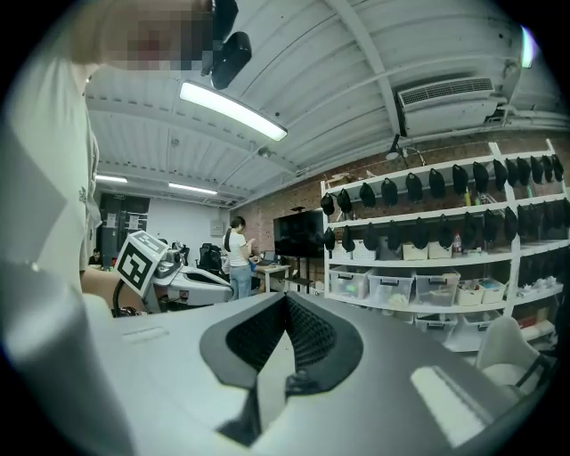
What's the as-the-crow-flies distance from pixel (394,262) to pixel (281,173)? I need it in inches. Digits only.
111.7
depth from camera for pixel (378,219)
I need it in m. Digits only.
1.119
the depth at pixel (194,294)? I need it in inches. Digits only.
6.5
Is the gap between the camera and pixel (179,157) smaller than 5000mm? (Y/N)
Y
